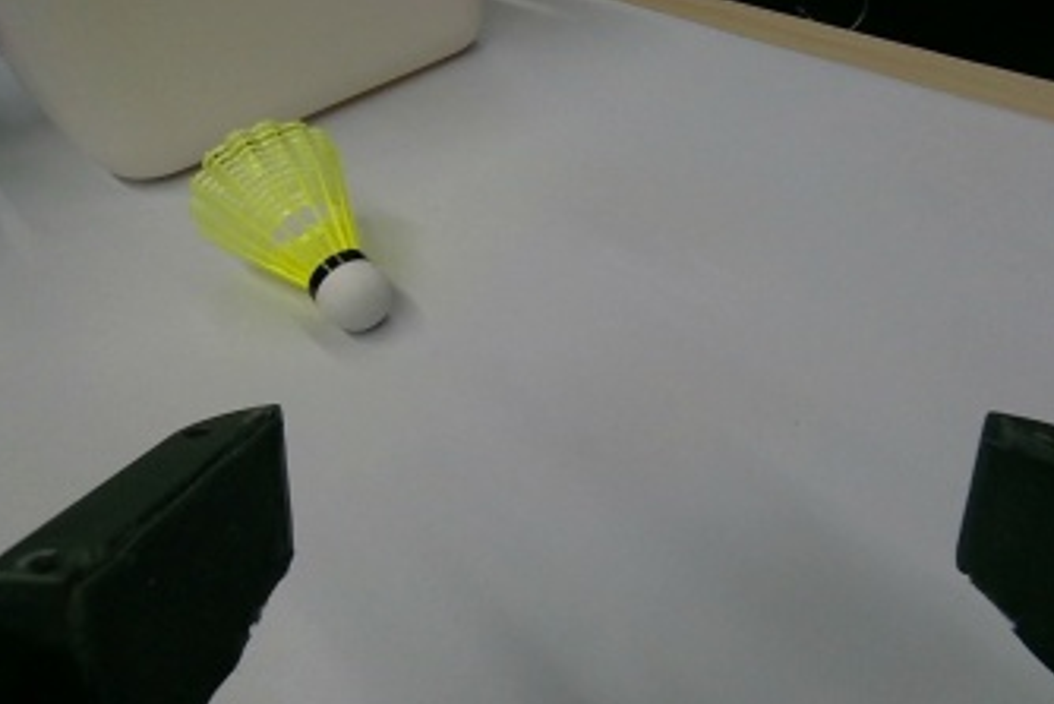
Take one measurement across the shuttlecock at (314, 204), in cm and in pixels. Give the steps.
True size: about 5.0 cm
Edge pixels: (271, 272), (340, 166)
Apparent size = sqrt((340 - 271)^2 + (272 - 166)^2) = 126 px
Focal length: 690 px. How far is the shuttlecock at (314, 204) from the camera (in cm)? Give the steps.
Depth = focal length * true size / apparent size = 690 * 5.0 / 126 = 27.4 cm
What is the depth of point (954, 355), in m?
0.229
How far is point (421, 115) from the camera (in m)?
0.385
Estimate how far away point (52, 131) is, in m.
0.411
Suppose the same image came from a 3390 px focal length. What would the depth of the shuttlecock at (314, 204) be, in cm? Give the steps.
Depth = focal length * true size / apparent size = 3390 * 5.0 / 126 = 134.5 cm
